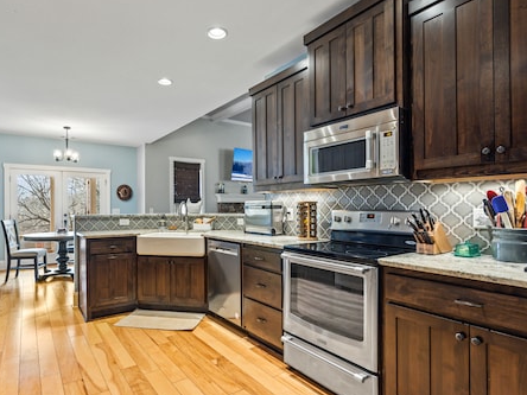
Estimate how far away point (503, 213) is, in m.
1.682
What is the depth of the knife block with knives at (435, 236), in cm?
195.0
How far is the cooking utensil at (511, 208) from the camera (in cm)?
170.2
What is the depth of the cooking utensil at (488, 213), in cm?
177.9
